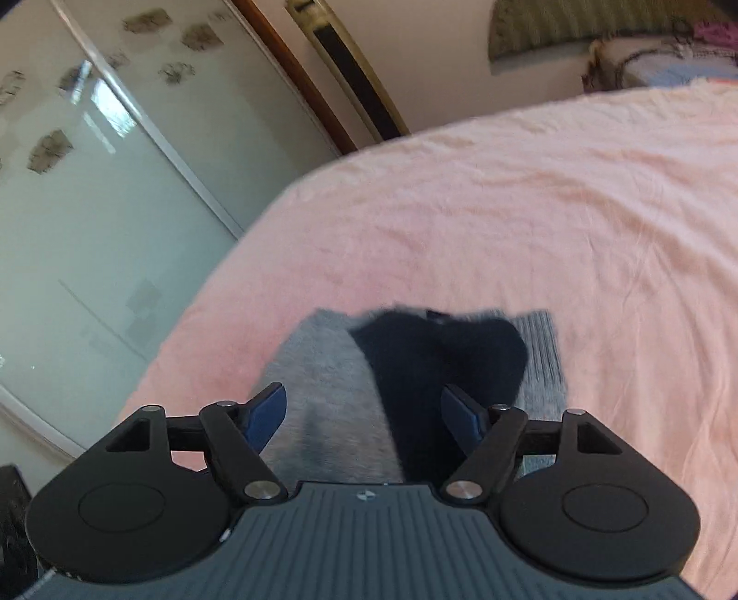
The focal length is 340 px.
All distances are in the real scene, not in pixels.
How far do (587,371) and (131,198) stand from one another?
3.123ft

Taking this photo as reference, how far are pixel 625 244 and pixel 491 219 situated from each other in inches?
5.34

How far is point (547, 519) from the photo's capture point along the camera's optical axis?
45mm

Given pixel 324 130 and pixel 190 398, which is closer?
pixel 190 398

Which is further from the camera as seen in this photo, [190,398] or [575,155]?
[190,398]

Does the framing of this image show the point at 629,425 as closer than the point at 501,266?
Yes

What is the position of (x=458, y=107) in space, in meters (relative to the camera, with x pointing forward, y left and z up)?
(1.125, -0.358, 0.779)

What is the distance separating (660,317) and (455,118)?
4.164 feet

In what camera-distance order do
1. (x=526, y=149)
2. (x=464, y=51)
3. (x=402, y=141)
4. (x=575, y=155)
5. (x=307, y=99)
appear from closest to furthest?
(x=575, y=155) → (x=526, y=149) → (x=402, y=141) → (x=464, y=51) → (x=307, y=99)

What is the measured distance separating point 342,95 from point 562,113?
1148 millimetres

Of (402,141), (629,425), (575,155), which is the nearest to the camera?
(629,425)

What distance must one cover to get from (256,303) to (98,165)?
2.138ft

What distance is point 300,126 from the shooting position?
1273mm

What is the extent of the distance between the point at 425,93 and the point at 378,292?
1.158m

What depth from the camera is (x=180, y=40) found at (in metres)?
0.787

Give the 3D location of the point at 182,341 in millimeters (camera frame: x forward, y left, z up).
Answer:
(489, 285, -47)

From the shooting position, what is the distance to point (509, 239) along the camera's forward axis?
0.922 feet

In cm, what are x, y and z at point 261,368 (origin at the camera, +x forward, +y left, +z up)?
(33.8, 10.4, -5.7)

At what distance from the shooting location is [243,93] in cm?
103.4

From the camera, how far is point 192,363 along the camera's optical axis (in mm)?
423

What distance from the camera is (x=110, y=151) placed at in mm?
635

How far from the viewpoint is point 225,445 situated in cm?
7.2

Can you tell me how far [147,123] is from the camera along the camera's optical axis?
71.3 centimetres
